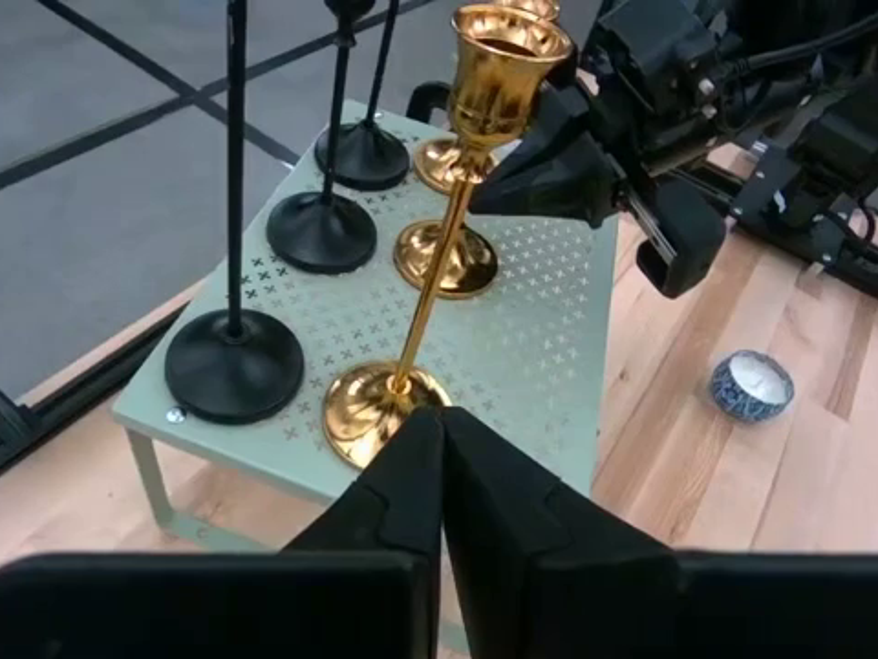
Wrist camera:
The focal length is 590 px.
the stand at column 235, row 350 side-to-side offset: left by 3 inches
gripper move toward the tall gold holder at column 513, row 44: right by 1 inch, up by 3 inches, forward by 2 inches
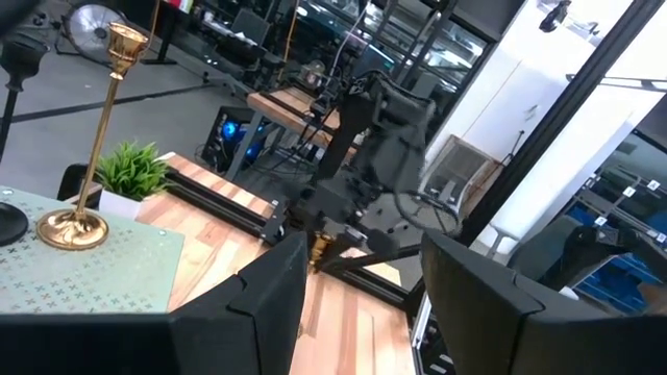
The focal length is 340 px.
the tall gold holder at column 73, row 229 side-to-side offset: left by 12 inches
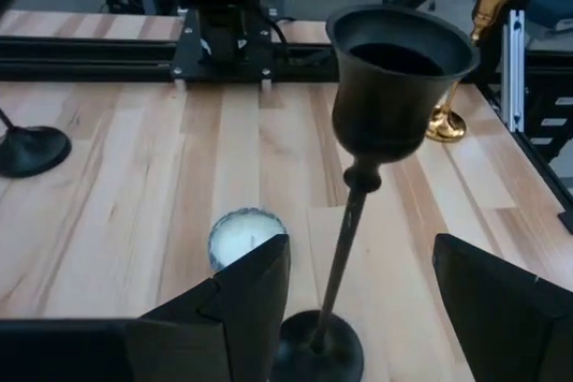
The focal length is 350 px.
the stand at column 31, row 149 side-to-side offset: left by 12 inches
